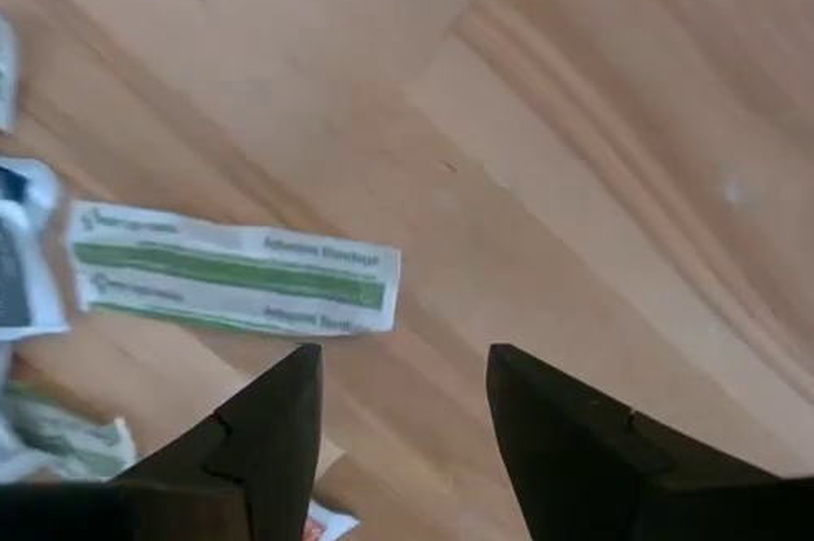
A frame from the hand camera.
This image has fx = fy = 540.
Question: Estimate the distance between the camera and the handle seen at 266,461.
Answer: Handle not visible.

